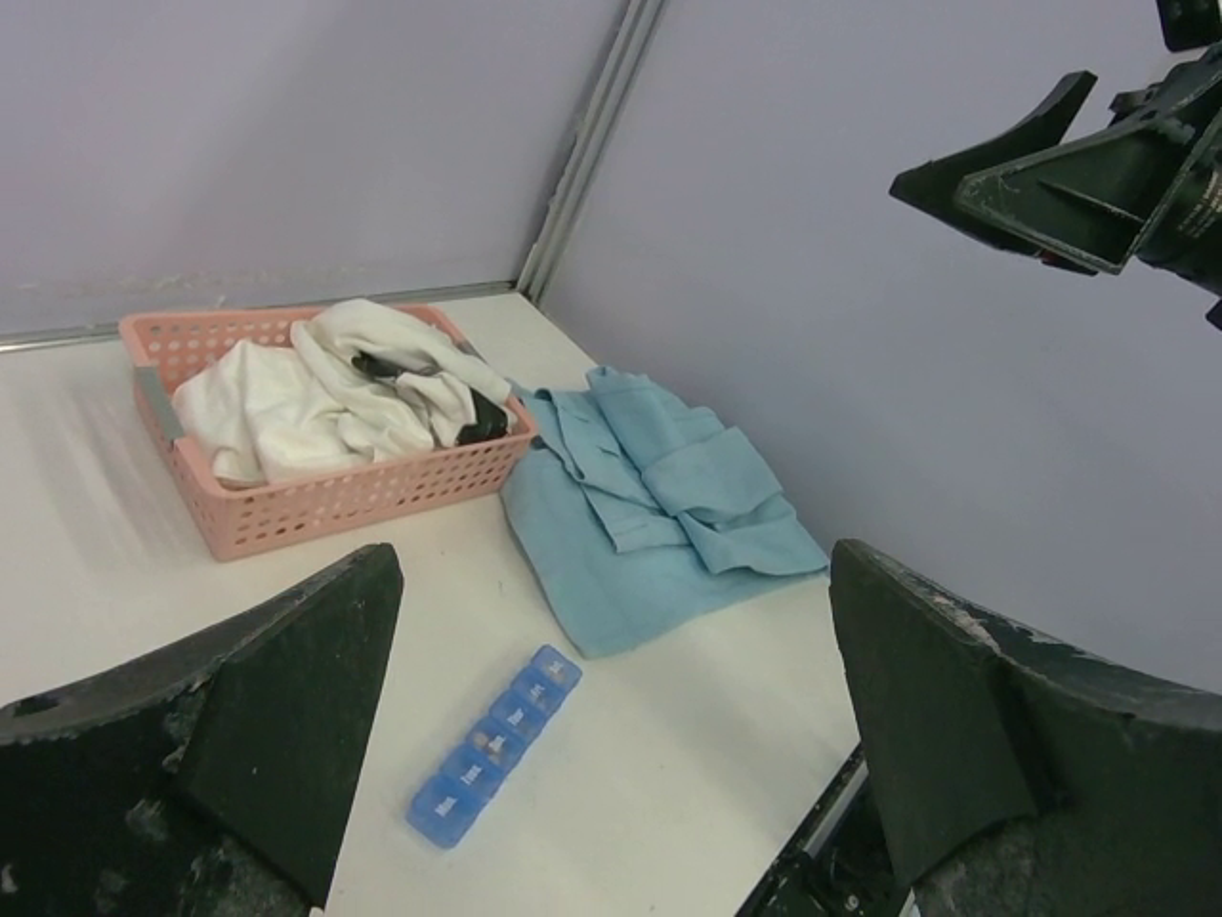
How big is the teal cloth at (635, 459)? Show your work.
Real size ≈ 29.2 cm
Edges: (598, 368), (698, 614)
Size in pixels = √((698 − 598)² + (614 − 368)²) = 266 px
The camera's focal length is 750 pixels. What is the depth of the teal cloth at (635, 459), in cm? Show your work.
Distance = focal length × real size ÷ size in pixels = 750 × 29.2 ÷ 266 = 82.3 cm
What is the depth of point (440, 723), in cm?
53.2
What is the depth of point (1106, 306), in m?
0.67
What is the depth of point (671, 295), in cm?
96.3
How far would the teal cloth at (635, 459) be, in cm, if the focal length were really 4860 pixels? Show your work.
Distance = focal length × real size ÷ size in pixels = 4860 × 29.2 ÷ 266 = 533.5 cm
